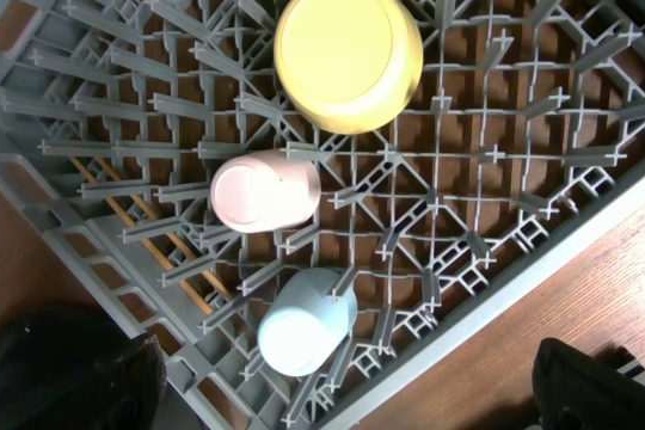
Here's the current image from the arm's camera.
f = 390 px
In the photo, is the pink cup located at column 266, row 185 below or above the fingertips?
above
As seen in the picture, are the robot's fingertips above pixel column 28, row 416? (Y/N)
Y
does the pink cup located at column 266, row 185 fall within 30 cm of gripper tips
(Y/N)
Y
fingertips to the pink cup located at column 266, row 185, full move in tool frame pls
left by 6.0 cm / down by 2.9 cm / forward by 19.8 cm
